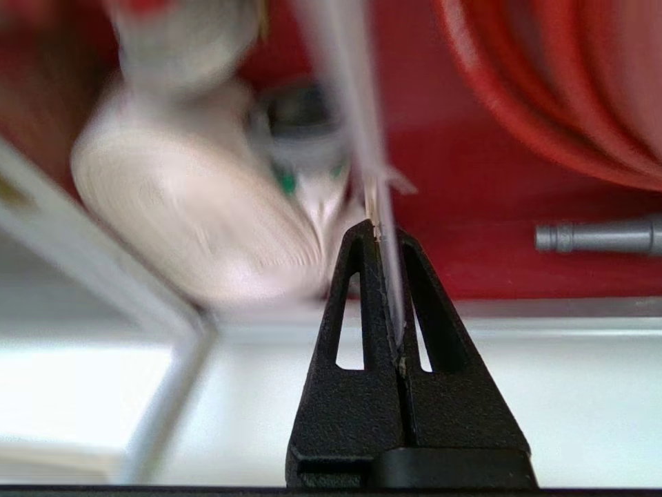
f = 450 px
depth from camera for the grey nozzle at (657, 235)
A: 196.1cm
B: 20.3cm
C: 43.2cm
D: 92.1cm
C
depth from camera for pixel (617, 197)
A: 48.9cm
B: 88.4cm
A
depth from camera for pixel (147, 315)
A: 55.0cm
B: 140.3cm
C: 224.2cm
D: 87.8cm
A
